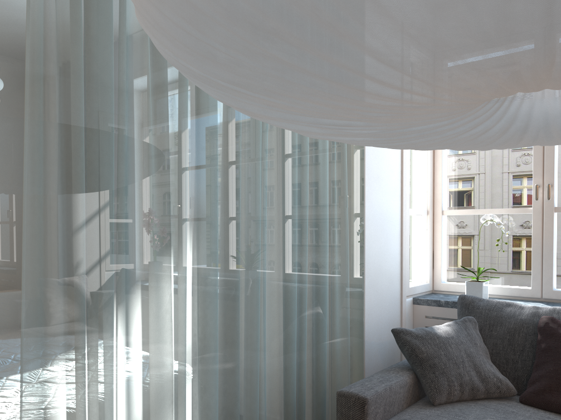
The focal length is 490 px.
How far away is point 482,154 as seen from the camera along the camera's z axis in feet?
194

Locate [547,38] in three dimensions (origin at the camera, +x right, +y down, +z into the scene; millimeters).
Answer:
(301, -192, 569)

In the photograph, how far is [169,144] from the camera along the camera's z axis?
1699 millimetres

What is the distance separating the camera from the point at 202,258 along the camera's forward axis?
5.89 ft

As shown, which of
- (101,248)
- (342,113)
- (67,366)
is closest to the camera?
(342,113)

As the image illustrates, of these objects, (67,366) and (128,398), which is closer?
(67,366)

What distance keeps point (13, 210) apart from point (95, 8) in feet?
2.14

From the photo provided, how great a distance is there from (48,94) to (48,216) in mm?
337

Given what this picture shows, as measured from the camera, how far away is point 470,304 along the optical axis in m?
2.67

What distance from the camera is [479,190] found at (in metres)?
59.1

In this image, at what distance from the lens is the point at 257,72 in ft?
2.57

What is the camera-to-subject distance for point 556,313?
2418 millimetres

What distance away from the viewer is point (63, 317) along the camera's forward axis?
4.54 ft

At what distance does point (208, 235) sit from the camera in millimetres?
1820

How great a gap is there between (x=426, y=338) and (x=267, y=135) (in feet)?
4.13

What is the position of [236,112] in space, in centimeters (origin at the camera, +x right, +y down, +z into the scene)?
(-17, -38, 196)

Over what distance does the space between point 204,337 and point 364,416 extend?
30.1 inches

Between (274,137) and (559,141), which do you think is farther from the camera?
(274,137)

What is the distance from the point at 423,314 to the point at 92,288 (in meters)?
2.28

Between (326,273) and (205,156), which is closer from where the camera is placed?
(205,156)

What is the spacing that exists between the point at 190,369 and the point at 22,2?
48.6 inches

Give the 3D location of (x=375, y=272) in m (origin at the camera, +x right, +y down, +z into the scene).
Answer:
(0.54, 0.36, 2.79)

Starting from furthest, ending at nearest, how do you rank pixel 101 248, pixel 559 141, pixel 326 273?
1. pixel 326 273
2. pixel 101 248
3. pixel 559 141
